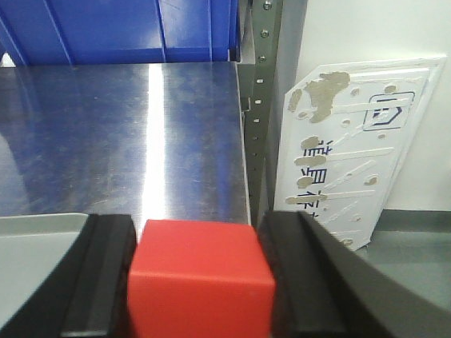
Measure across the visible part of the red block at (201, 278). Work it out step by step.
True size ≈ 3.1 cm
Edges: (129, 278), (273, 278)
Size in pixels = 273 - 129 = 144 px
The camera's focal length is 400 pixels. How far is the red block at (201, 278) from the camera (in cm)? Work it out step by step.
Distance = focal length · true size / size in pixels = 400 · 3.1 / 144 = 8.6 cm
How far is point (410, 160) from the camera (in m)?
1.027
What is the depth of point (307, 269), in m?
0.088
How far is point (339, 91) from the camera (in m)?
0.837
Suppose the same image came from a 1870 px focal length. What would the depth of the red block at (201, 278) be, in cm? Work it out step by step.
Distance = focal length · true size / size in pixels = 1870 · 3.1 / 144 = 40.3 cm
